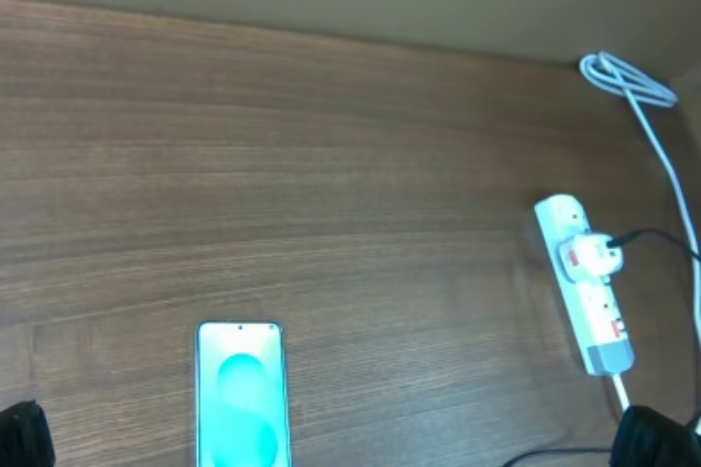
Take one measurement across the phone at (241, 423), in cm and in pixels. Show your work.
Physical size ≈ 7.0 cm
Edges: (198, 424), (289, 422)
Size in pixels = √((289 − 198)² + (424 − 422)²) = 91 px
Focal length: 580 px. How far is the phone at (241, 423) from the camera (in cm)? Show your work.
Distance = focal length × physical size ÷ size in pixels = 580 × 7.0 ÷ 91 = 44.6 cm
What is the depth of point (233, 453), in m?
0.425
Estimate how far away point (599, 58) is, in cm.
81.7
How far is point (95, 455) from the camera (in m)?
0.389
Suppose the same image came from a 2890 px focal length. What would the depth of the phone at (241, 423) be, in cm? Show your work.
Distance = focal length × physical size ÷ size in pixels = 2890 × 7.0 ÷ 91 = 222.3 cm
